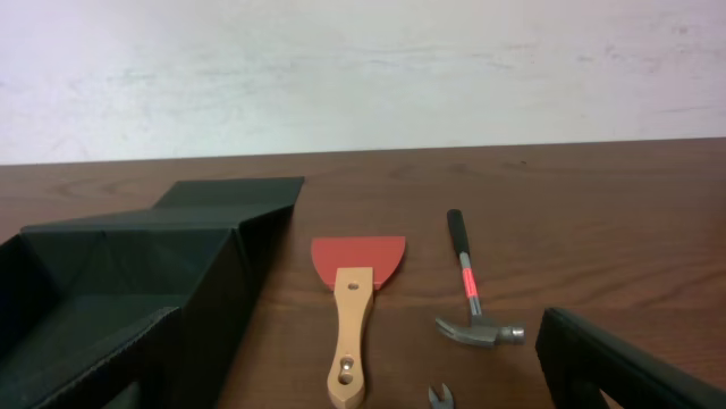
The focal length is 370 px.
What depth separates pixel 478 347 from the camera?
280 mm

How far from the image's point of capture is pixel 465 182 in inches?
19.64

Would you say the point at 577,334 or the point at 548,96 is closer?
the point at 577,334

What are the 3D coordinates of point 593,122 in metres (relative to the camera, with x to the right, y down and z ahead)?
(0.363, -0.125, 0.566)

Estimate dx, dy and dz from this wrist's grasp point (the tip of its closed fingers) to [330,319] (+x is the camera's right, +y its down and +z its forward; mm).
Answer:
(-24, 64, 218)

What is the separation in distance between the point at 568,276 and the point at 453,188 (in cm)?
18.9

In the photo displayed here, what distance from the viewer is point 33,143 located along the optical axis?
661 mm

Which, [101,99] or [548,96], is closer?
[548,96]

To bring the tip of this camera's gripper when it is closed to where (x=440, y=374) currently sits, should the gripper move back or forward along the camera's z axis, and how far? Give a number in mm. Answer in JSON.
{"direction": "forward", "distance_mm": 168}

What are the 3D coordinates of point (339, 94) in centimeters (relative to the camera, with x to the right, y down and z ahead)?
(-3.0, -16.5, 56.2)

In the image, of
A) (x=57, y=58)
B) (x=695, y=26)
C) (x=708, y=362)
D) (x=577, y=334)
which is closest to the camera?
(x=577, y=334)

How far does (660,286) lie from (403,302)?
22.4 cm

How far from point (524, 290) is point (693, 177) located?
13.30 inches

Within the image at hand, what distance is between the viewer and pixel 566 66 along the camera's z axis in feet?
1.723

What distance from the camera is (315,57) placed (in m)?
0.535

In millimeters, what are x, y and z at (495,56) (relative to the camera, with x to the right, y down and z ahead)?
(194, -209, 524)

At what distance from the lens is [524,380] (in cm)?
25.4

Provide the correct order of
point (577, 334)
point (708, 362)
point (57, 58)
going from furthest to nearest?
point (57, 58), point (708, 362), point (577, 334)

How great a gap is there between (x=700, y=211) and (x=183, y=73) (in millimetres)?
704

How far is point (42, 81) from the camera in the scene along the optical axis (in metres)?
0.596

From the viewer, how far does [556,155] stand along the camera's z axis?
0.552 meters

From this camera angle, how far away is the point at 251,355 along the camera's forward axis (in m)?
0.287

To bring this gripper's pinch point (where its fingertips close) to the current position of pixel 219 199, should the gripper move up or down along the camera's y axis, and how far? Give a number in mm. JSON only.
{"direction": "up", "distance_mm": 40}

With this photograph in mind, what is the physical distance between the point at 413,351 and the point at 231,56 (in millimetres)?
483

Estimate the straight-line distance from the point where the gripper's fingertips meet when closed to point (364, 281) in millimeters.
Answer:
235

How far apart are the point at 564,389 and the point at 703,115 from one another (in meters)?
0.685

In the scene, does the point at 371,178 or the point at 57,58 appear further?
the point at 57,58
